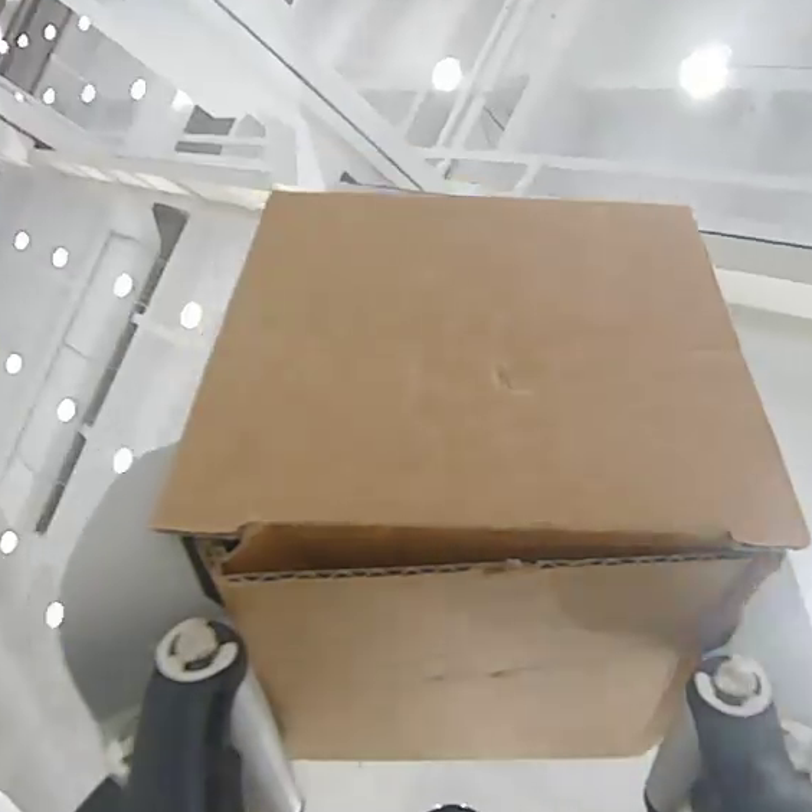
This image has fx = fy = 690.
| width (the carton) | 3 inches |
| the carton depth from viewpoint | 4 inches |
